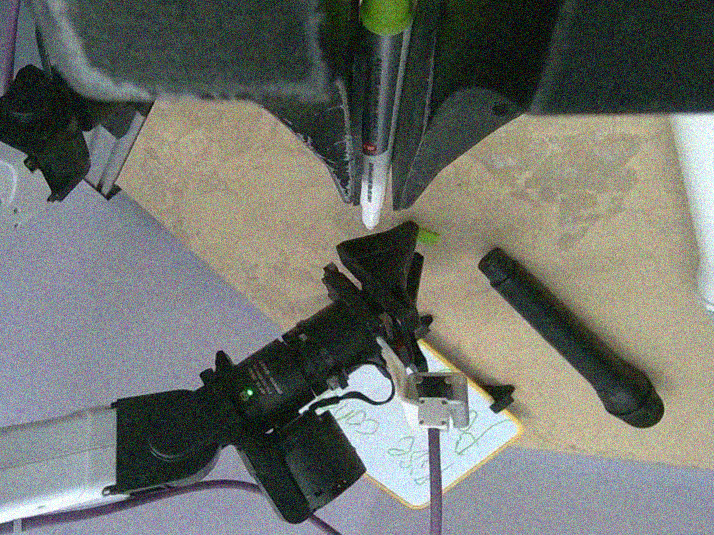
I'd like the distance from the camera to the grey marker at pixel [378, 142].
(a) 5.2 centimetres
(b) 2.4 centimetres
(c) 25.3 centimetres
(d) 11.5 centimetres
(d) 11.5 centimetres

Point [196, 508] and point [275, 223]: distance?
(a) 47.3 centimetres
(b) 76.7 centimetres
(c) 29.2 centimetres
(a) 47.3 centimetres

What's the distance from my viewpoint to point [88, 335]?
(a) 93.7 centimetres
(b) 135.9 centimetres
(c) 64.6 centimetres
(c) 64.6 centimetres

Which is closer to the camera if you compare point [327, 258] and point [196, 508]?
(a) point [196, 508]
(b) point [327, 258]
(b) point [327, 258]

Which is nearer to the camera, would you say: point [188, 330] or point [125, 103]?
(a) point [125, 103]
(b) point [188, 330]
(a) point [125, 103]

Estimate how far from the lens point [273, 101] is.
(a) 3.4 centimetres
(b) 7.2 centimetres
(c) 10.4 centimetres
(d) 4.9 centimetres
(b) 7.2 centimetres

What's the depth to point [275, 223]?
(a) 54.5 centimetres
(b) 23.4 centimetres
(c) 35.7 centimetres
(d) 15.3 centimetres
(a) 54.5 centimetres

